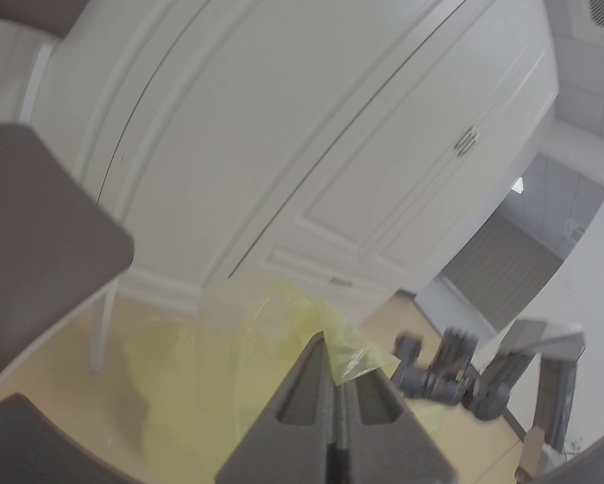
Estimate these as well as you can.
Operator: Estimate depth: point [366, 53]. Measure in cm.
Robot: 40.1
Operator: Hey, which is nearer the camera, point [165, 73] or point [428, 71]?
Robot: point [165, 73]
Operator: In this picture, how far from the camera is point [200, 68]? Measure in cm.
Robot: 34.9
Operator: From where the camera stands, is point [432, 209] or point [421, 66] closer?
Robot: point [421, 66]
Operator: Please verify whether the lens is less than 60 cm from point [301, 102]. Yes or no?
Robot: Yes
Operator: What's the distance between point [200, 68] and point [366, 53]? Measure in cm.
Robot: 35.0
